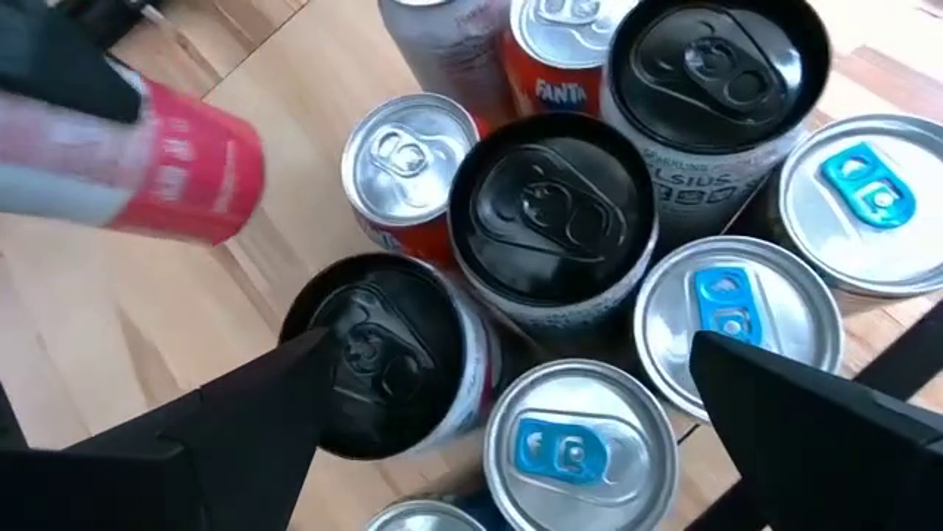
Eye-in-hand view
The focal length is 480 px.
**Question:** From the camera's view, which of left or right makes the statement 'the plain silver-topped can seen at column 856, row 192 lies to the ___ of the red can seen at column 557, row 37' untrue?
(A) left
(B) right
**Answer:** (A) left

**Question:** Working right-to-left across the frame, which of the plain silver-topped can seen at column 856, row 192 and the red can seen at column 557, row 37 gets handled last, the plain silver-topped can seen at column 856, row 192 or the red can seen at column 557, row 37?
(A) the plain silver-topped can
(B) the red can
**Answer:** (B) the red can

